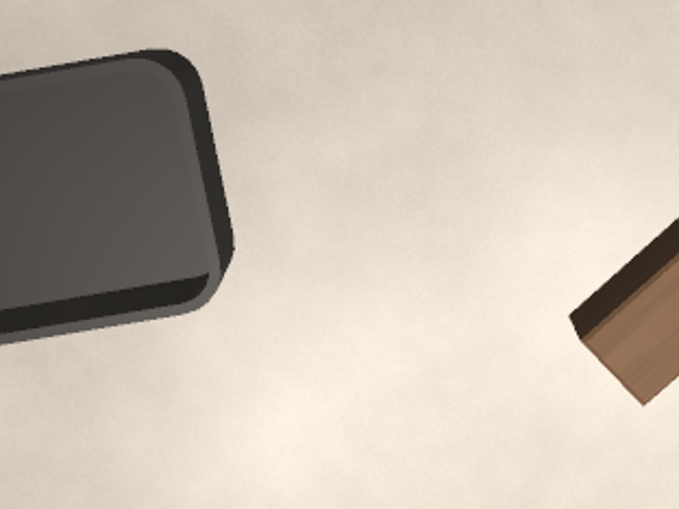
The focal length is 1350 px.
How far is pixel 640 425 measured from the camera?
382 mm

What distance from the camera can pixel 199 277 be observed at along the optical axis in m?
0.372

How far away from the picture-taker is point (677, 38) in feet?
1.171

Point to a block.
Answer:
(673, 301)

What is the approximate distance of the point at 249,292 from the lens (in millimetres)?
378

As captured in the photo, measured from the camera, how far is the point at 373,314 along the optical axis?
1.239 feet

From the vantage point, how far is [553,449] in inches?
15.16

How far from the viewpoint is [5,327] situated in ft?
1.170

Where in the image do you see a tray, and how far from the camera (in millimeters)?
(29, 203), 371 millimeters
